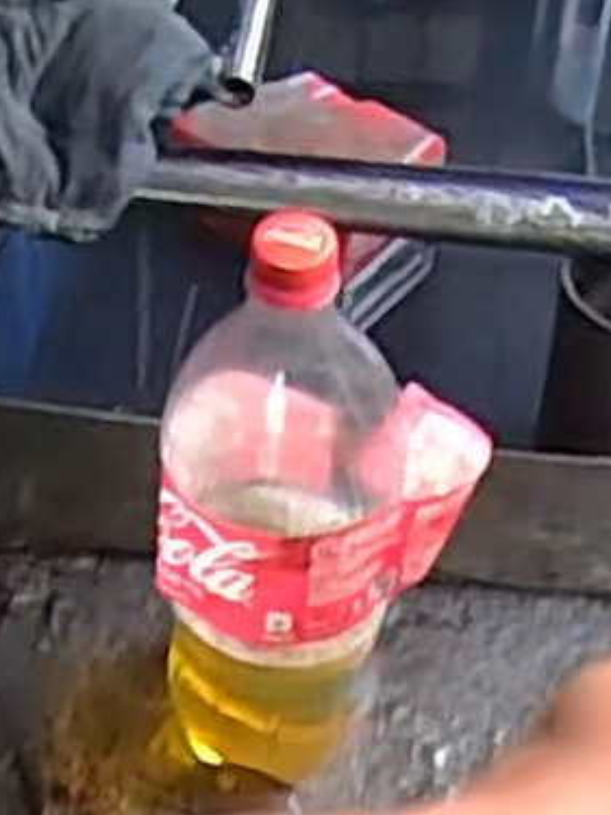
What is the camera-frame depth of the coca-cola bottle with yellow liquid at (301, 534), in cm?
67.1
